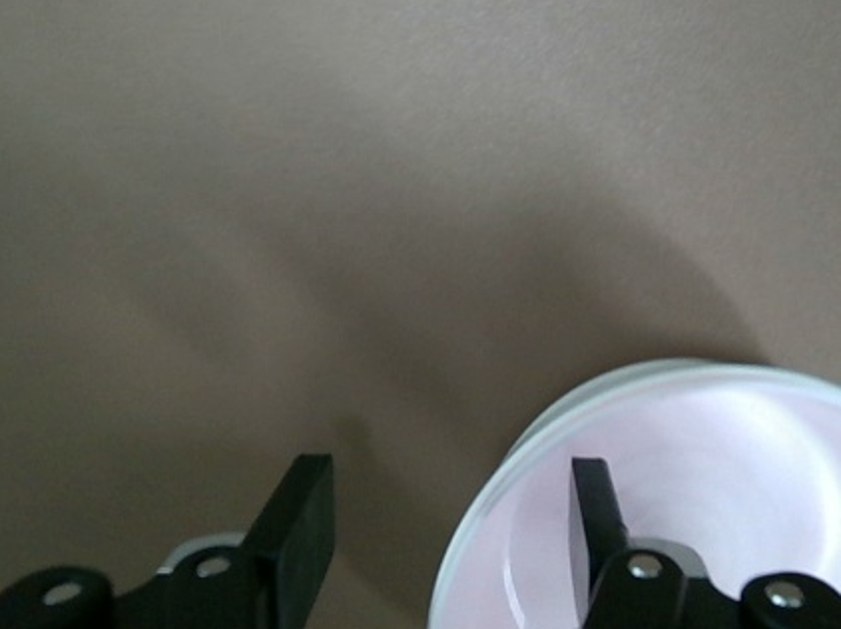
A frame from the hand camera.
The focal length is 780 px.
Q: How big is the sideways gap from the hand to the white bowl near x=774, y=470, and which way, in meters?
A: For the fingers to line up with the white bowl near x=774, y=470, the hand should shift 0.080 m right.
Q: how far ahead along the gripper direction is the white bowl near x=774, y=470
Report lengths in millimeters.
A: In the pointing direction, the distance still to close between the jaws and the white bowl near x=774, y=470 is 30 mm.
